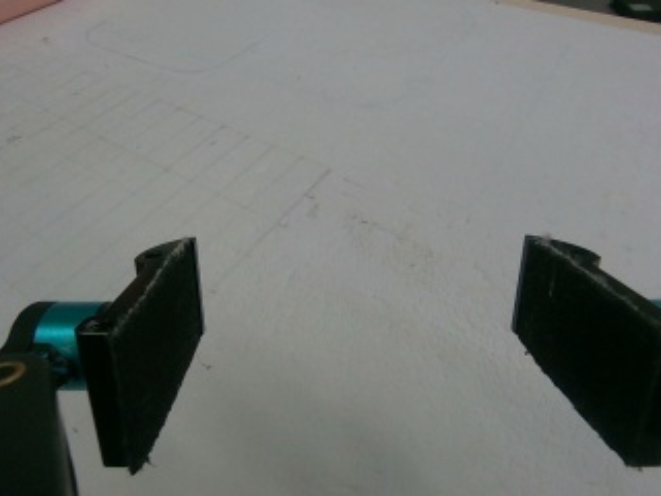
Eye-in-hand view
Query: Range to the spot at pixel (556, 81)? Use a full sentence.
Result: From the lens, the spot at pixel (556, 81) is about 30.0 centimeters away.
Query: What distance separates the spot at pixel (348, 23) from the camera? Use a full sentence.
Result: From the viewpoint of this photo, the spot at pixel (348, 23) is 36.3 centimeters away.
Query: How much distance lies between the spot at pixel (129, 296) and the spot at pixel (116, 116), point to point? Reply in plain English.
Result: Straight-line distance, the spot at pixel (129, 296) to the spot at pixel (116, 116): 25.1 centimeters.
